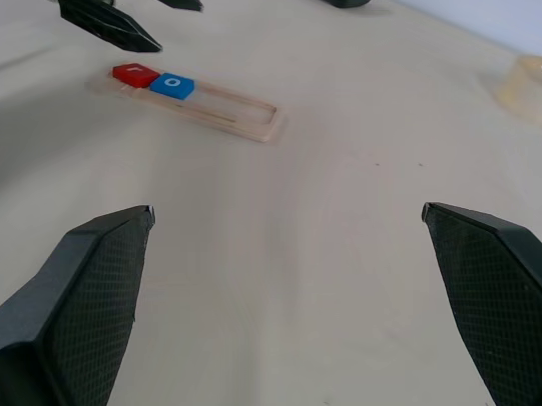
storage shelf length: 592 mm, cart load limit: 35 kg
<question>Estimate the true distance between the wooden tray seen at column 247, row 113 and the spot at pixel column 519, row 398. Answer in mm.</question>
<answer>324 mm</answer>
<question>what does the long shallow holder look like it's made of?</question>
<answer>light wood</answer>
<question>Say whether the spot at pixel column 251, row 334 is located less than 100 mm from the camera that shot this. (Y/N)</question>
<answer>N</answer>
<question>Less than 800 mm between the lens and the wooden tray seen at column 247, row 113? (Y/N)</question>
<answer>Y</answer>
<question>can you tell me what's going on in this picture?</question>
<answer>a gripper's dark jaws frame a pale tabletop, with a shallow tray holding a red and a blue block near another black gripper.</answer>
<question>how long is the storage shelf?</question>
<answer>the storage shelf is 592 mm long.</answer>
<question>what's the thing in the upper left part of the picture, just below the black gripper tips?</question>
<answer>a shallow tray with two blocks</answer>
